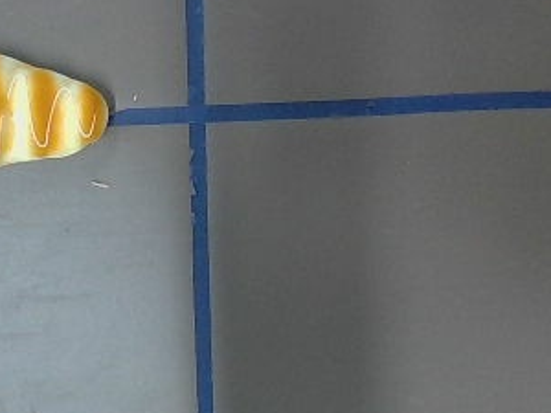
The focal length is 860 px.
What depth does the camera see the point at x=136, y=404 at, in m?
Its depth is about 0.513 m.
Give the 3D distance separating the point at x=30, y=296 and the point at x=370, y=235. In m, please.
Around 0.204 m.
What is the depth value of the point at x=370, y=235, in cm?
Looks like 51.6 cm.
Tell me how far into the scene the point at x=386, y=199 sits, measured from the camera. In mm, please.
It's 514 mm away.
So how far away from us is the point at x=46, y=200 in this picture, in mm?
That's 489 mm.
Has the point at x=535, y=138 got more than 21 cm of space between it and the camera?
yes
